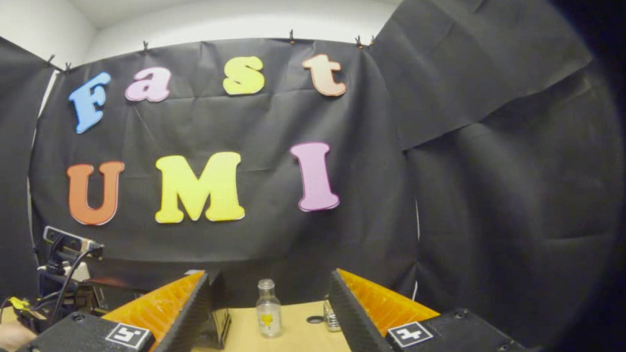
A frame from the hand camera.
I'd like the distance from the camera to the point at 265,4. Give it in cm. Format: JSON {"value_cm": 128.8}
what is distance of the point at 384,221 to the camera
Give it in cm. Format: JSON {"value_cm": 96.3}
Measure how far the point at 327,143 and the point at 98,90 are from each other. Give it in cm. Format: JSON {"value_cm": 117.4}
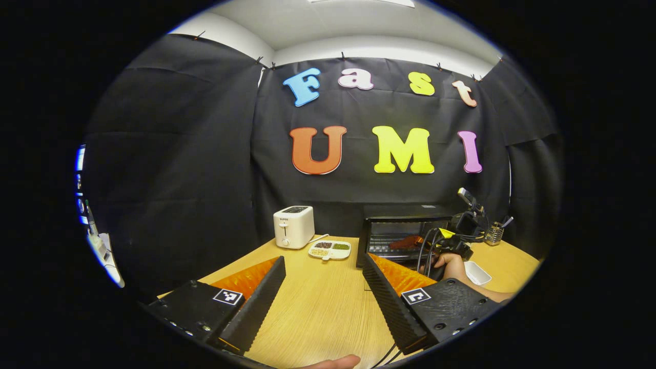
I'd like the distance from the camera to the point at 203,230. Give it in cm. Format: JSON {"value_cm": 56.9}
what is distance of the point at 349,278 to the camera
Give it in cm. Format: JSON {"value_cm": 40.0}
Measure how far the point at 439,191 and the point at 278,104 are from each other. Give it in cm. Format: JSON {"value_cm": 109.4}
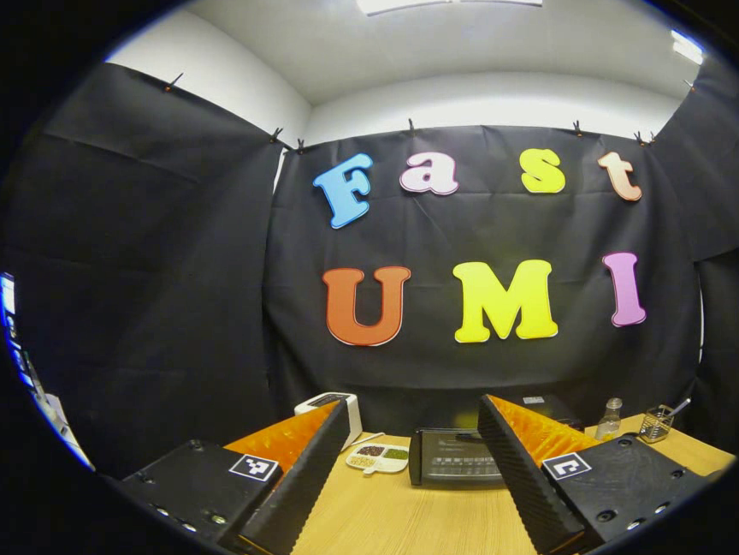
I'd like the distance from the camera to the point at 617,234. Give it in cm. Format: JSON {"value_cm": 67.7}
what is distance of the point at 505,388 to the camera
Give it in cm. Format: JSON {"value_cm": 69.6}
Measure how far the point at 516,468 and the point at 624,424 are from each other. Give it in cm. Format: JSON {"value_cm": 94.2}
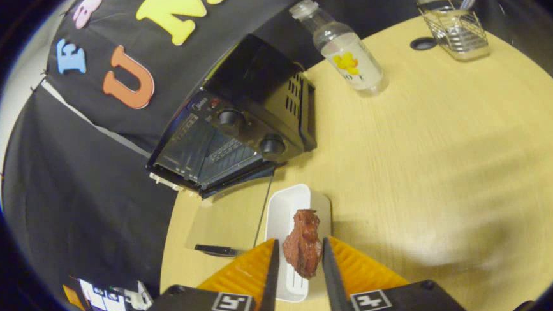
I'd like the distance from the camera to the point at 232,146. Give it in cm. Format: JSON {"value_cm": 46.5}
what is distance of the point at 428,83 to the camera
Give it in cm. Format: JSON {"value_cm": 21.5}
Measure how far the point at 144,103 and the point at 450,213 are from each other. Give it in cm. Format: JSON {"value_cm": 97.6}
